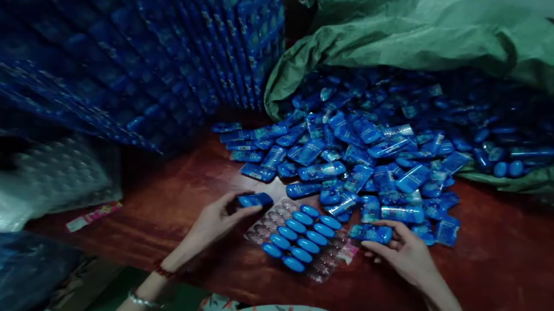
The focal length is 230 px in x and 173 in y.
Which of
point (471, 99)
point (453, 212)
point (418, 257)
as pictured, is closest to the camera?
point (418, 257)

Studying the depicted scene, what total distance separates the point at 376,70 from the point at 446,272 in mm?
555

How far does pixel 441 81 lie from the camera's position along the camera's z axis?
1.659ft

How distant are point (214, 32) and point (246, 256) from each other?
0.488 m

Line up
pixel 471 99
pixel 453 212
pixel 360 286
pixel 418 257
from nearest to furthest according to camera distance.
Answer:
pixel 418 257, pixel 360 286, pixel 453 212, pixel 471 99

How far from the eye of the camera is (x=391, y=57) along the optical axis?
1.149 feet

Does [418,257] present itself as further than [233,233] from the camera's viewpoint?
No

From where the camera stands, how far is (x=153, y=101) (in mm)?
412

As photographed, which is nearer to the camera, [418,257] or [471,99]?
[418,257]

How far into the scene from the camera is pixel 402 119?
476mm

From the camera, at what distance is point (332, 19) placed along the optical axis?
23.29 inches

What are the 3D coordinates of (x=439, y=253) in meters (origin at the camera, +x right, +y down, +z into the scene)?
(0.291, 0.233, 0.361)

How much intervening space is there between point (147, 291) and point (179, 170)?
29.3cm

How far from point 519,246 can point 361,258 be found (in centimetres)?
29.7

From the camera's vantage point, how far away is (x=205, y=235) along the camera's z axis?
304 mm

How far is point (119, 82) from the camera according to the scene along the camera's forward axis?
349 millimetres

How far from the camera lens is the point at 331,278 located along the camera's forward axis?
34.7cm

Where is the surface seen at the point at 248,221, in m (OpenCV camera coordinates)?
(-0.051, 0.164, 0.412)

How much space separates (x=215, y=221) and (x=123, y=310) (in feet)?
0.521

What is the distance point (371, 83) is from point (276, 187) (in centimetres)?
38.3

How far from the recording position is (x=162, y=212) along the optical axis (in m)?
0.441

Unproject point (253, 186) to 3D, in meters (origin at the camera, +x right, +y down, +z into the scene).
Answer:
(-0.046, 0.085, 0.459)

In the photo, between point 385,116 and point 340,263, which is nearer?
point 340,263
